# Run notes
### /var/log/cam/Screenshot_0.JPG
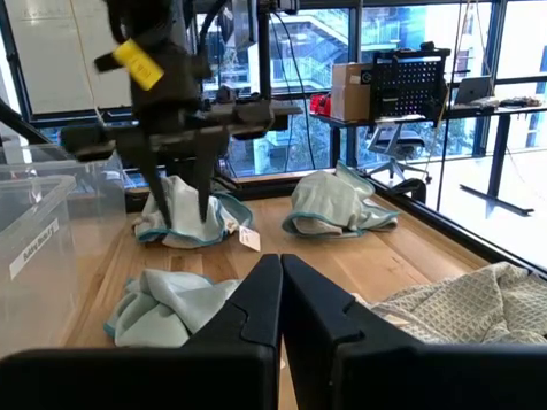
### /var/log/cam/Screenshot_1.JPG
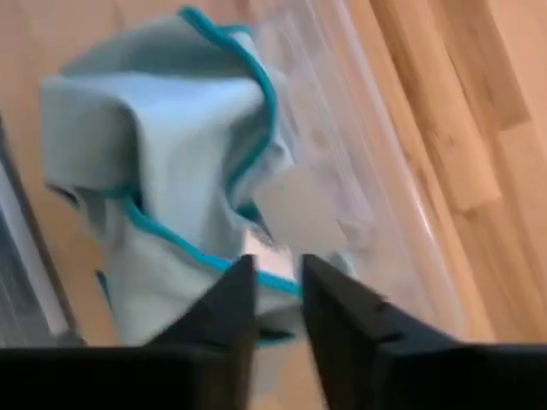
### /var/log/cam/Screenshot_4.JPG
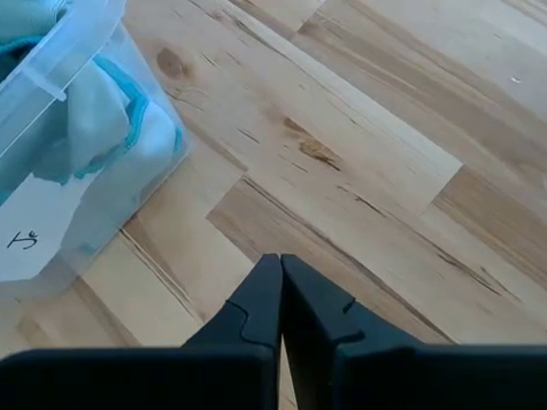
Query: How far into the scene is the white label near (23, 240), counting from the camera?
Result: Estimated at 0.17 m.
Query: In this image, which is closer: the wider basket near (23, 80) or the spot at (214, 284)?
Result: Closer: the wider basket near (23, 80)
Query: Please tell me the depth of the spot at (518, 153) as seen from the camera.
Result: Depth: 0.24 m.
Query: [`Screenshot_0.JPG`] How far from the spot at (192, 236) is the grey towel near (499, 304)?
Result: It's about 0.37 m.
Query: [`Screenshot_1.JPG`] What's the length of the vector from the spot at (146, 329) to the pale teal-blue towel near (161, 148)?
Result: approx 0.07 m
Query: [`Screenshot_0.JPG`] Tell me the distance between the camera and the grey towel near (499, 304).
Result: The grey towel near (499, 304) sits about 0.36 m away.
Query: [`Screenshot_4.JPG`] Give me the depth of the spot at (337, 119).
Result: Roughly 0.25 m.
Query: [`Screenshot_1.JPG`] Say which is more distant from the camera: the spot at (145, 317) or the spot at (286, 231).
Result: The spot at (286, 231) is deeper.
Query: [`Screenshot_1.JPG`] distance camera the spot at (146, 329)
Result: 0.14 m, roughly.
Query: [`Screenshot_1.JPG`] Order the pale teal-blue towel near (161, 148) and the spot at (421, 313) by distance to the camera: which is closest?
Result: Pretty sure it's the pale teal-blue towel near (161, 148).
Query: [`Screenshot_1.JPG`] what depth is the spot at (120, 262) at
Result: Around 0.14 m.
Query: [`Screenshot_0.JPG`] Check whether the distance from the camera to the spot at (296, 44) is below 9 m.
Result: Yes.
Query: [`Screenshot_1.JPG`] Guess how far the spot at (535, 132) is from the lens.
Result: The depth is 0.31 m.
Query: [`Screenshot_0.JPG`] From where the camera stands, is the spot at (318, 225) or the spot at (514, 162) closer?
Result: The spot at (318, 225) is closest.
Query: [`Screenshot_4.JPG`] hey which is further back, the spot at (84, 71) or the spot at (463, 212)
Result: The spot at (463, 212) is further.
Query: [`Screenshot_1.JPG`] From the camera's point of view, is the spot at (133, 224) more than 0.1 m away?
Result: Yes.
